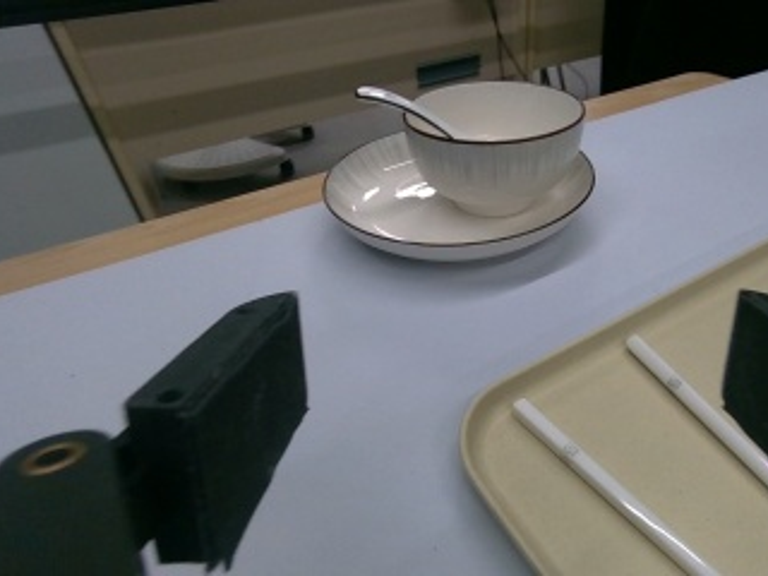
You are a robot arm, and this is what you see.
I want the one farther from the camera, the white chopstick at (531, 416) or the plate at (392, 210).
plate

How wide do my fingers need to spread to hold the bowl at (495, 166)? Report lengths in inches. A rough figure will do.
4

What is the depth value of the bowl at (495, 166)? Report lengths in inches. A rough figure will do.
12

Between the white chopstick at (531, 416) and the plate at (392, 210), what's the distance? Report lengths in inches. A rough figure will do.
8

